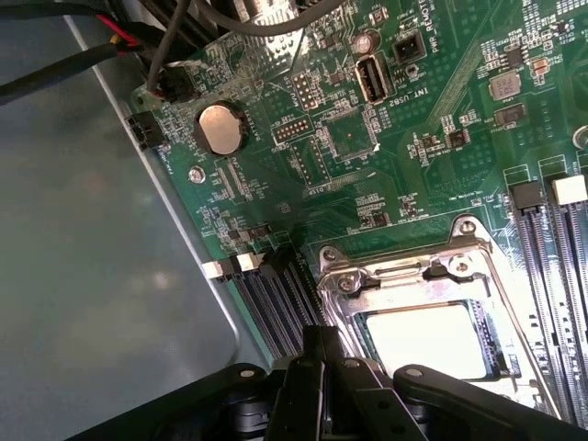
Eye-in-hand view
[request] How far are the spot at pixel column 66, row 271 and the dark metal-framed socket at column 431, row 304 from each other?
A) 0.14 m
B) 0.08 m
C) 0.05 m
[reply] A) 0.14 m
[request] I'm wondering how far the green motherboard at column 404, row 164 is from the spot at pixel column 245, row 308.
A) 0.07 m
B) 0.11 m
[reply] B) 0.11 m
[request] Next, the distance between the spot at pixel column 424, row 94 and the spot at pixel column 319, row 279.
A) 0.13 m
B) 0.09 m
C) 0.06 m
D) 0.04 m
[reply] B) 0.09 m
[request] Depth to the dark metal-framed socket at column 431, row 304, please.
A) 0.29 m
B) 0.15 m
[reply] B) 0.15 m
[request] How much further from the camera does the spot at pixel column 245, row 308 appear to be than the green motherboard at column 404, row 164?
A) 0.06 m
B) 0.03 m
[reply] A) 0.06 m
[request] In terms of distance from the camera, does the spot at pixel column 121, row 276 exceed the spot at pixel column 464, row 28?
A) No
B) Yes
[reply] B) Yes
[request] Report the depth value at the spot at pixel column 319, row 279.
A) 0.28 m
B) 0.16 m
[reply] B) 0.16 m
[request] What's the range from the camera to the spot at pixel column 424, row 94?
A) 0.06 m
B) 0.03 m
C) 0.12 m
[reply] C) 0.12 m
